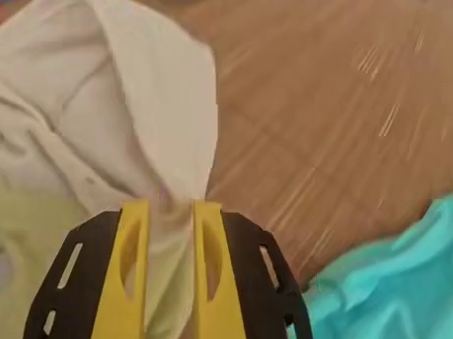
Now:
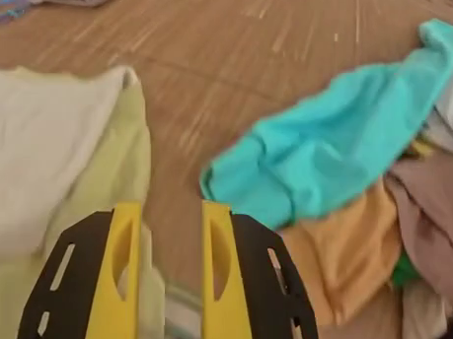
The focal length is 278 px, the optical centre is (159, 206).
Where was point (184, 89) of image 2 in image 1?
[267, 167]
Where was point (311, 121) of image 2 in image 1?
[399, 270]
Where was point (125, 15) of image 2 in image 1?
[212, 24]
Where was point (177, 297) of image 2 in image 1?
out of view
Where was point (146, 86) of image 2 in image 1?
[221, 148]
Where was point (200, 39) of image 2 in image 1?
[300, 93]
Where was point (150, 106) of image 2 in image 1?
[220, 183]
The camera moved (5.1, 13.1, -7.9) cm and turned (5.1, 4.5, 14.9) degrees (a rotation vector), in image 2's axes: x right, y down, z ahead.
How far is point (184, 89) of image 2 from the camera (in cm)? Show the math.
Match in image 1: (267, 167)
Lens distortion: too large to triangulate
Depth: about 39.4 cm
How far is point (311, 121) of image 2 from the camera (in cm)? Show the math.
Match in image 1: (399, 270)
Lens distortion: too large to triangulate
Depth: about 31.5 cm
